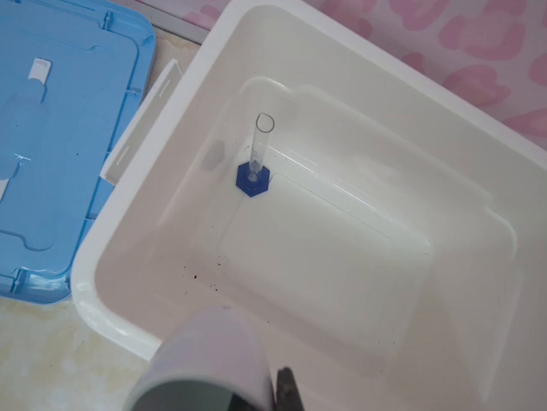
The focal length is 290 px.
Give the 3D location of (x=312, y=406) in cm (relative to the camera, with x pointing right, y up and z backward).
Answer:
(2.6, -12.8, -19.1)

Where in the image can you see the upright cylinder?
(259,150)

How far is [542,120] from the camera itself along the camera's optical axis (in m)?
0.369

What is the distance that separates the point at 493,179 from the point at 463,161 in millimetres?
28

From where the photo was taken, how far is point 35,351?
28.9 cm

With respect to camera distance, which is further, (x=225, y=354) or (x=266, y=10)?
(x=266, y=10)

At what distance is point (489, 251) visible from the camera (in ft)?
0.981

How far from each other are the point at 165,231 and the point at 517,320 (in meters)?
0.305

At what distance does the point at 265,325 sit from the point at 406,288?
7.10 inches

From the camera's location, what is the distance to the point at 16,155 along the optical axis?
314mm

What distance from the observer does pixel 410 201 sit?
32.3 centimetres

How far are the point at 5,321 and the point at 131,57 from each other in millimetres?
311

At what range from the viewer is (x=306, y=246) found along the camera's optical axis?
1.146ft

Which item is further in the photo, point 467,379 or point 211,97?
point 467,379

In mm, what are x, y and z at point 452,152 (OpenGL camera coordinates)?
(144, 39, -241)

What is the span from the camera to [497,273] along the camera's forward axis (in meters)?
0.285

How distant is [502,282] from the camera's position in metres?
0.277

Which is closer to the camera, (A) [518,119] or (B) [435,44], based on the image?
(B) [435,44]
